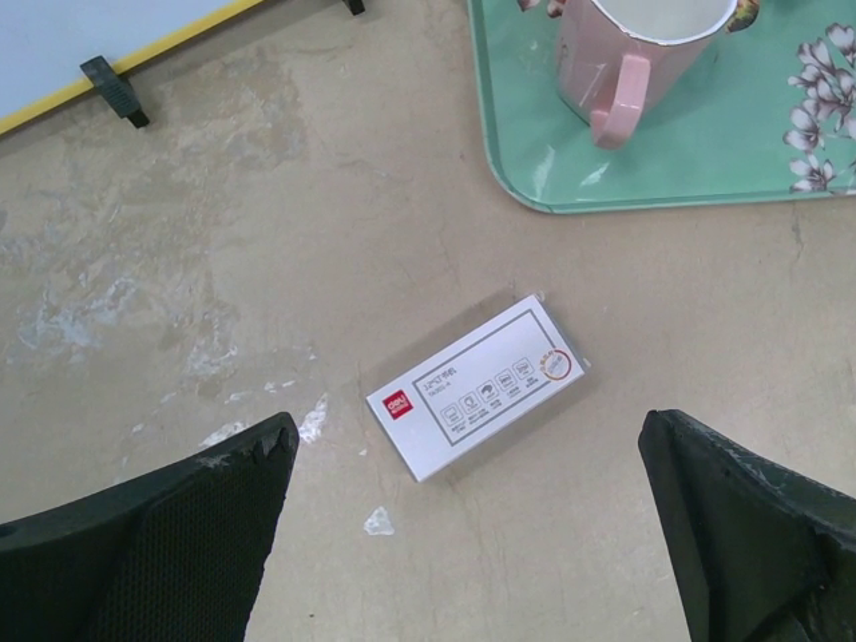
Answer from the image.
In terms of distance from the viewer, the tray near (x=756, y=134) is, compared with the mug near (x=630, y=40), farther.
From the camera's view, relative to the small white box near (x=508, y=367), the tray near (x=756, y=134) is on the right.
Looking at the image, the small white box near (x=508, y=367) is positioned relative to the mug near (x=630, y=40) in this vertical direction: down.
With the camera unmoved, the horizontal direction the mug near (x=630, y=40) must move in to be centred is left.
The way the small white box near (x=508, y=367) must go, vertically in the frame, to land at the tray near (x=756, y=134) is up.
